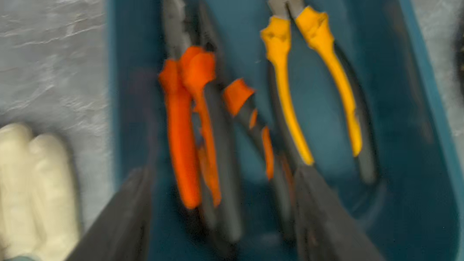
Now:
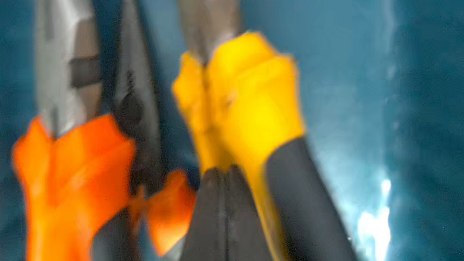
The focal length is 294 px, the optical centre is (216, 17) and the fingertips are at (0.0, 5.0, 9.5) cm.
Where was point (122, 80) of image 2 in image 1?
[203, 36]
